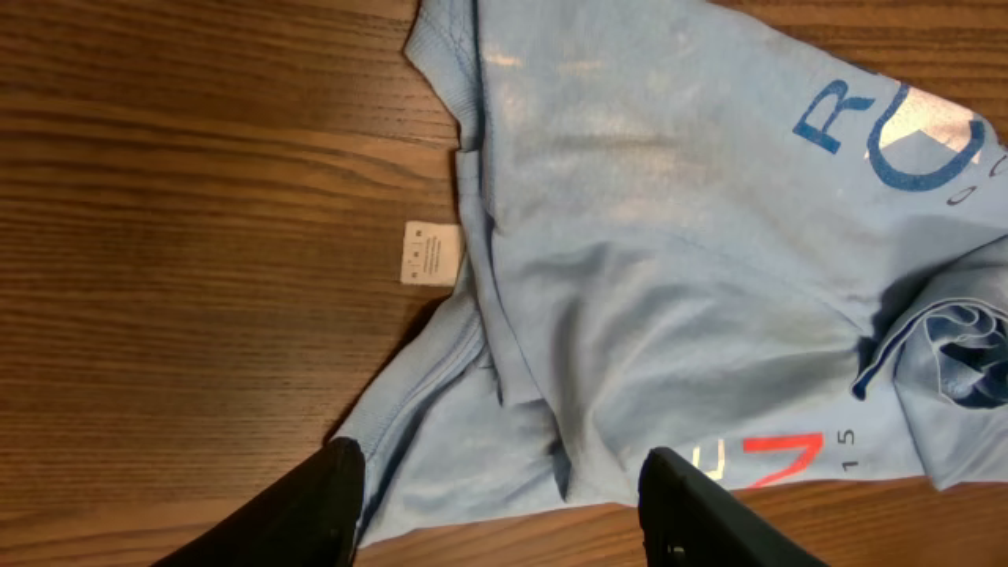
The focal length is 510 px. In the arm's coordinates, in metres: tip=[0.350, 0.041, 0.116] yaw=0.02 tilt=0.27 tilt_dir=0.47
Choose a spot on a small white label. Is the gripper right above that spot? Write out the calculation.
Small white label: at (432, 241)
Going straight down, the gripper lands at: (431, 268)
Offset right in the picture ≈ 0.000 m
Offset up in the picture ≈ 0.012 m
Picture right, in the arm's axes = (cos(yaw), sin(yaw)) = (cos(0.02), sin(0.02)) = (1.000, 0.020)
Picture up, in the arm's axes = (-sin(yaw), cos(yaw)) = (-0.020, 1.000)
Move = offset right * picture right + offset up * picture up = 0.000 * (1.000, 0.020) + 0.012 * (-0.020, 1.000) = (0.000, 0.012) m
Target = tip + move = (0.350, 0.041) + (0.000, 0.012) = (0.350, 0.053) m
Length of the move = sqrt(0.000^2 + 0.012^2) = 0.012 m
Lined up (within 0.02 m)? 0.012 < 0.02, so yes
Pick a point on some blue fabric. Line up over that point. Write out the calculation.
Blue fabric: at (730, 300)
Going straight down, the gripper lands at: (431, 268)
Offset right in the picture ≈ 0.144 m
Offset up in the picture ≈ -0.025 m
Picture right, in the arm's axes = (cos(yaw), sin(yaw)) = (cos(0.02), sin(0.02)) = (1.000, 0.020)
Picture up, in the arm's axes = (-sin(yaw), cos(yaw)) = (-0.020, 1.000)
Move = offset right * picture right + offset up * picture up = 0.144 * (1.000, 0.020) + (-0.025) * (-0.020, 1.000) = (0.144, -0.022) m
Target = tip + move = (0.350, 0.041) + (0.144, -0.022) = (0.494, 0.019) m
Length of the move = sqrt(0.144^2 + (-0.022)^2) = 0.146 m
Already lined up (within 0.02 m)? 0.146 >= 0.02, so no
